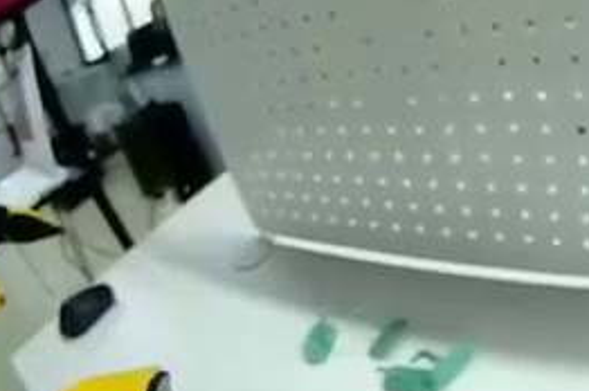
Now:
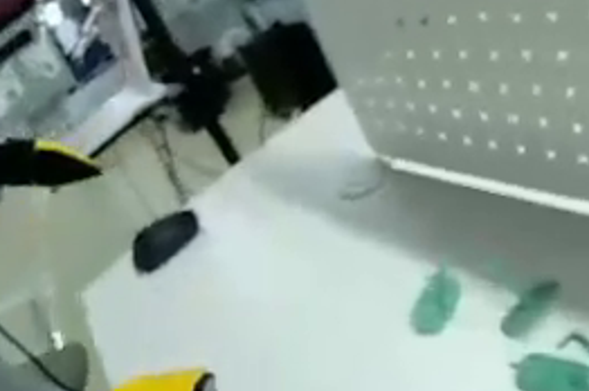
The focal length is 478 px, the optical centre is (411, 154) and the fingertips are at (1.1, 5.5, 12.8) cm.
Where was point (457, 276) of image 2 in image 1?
[334, 323]
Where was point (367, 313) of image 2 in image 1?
[265, 356]
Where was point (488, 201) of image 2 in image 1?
[356, 266]
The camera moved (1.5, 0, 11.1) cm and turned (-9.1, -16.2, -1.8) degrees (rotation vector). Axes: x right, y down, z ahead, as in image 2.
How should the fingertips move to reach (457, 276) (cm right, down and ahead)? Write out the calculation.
Same point in image 1: (334, 323)
Lens distortion: too large to triangulate
Depth ≈ 33.0 cm
Right of the camera ≈ 3.2 cm
Down from the camera ≈ 8.7 cm
From the fingertips = (right, down, depth) − fingertips = (3.2, 8.7, 33.0) − (1.1, 5.5, 12.8) = (2.1, 3.2, 20.2) cm
If I closed now, would that point be between the fingertips? no
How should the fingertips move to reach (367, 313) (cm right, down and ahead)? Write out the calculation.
Same point in image 1: (265, 356)
Lens distortion: too large to triangulate
Depth ≈ 32.9 cm
Right of the camera ≈ -3.2 cm
Down from the camera ≈ 11.5 cm
From the fingertips = (right, down, depth) − fingertips = (-3.2, 11.5, 32.9) − (1.1, 5.5, 12.8) = (-4.3, 6.0, 20.1) cm
If I closed now, would that point be between the fingertips? no
